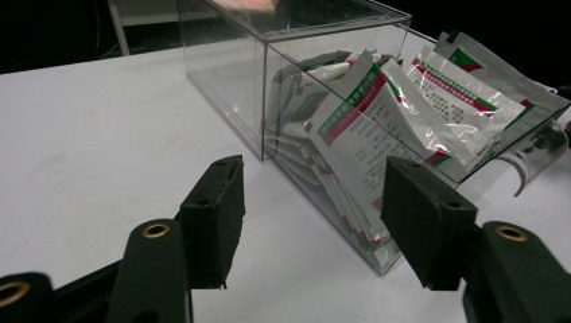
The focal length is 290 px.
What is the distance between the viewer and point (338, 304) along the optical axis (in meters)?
0.180

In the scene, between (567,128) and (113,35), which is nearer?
(567,128)

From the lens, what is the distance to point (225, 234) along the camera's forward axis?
78 millimetres

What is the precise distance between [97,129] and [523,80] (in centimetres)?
34.5

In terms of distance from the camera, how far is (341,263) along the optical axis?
200mm

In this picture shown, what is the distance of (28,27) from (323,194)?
5.227 feet

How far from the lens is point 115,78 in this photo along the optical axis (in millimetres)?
348

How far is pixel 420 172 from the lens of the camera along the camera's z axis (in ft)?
0.285

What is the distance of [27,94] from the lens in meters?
0.308

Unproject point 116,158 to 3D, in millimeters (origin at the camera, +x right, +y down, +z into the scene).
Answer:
(-147, -3, 252)

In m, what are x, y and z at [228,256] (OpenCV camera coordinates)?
(-0.016, 0.026, 0.081)

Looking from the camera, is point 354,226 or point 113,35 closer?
point 354,226

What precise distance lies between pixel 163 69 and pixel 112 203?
220 millimetres

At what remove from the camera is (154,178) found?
24.0 cm

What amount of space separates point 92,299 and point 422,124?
0.172 m

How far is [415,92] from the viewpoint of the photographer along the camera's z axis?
0.174m

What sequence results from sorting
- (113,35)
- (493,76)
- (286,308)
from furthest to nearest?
(113,35) → (493,76) → (286,308)

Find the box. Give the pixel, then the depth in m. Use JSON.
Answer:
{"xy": [222, 74], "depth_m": 0.268}
